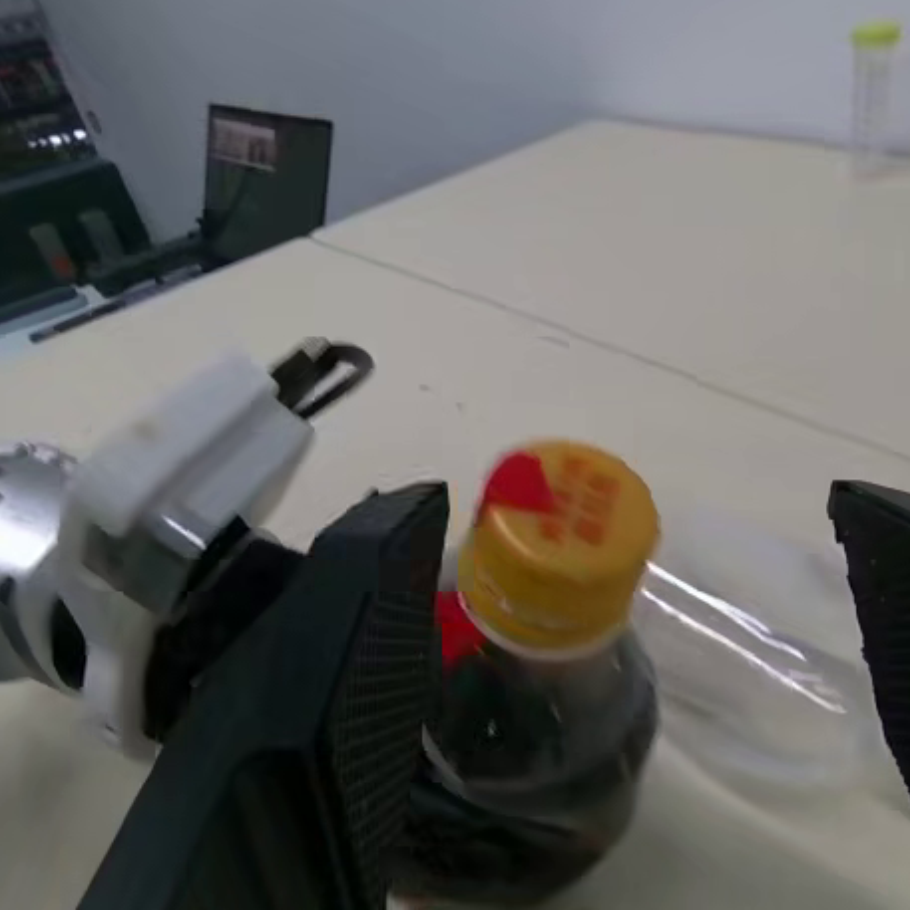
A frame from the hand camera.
### I need the width of the orange-yellow cap.
2.7 cm

